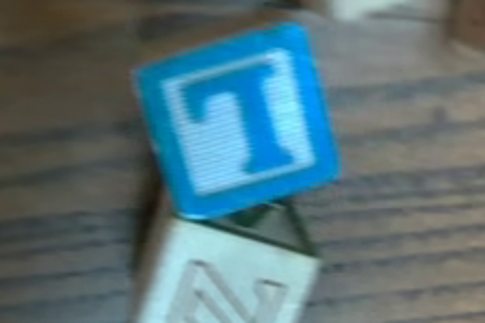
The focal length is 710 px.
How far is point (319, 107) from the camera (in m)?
0.123
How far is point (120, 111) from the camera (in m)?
0.150
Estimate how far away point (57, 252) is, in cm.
15.8
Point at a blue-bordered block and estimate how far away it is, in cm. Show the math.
Location: (232, 102)
Edge pixels: (155, 148), (323, 98)
Span in the image = √((323 - 155)² + (148 - 98)²) = 175 px
Physical span ≈ 3.0 cm
Distance from the camera = focal length · physical span / span in the image = 710 · 3.0 / 175 = 12.2 cm
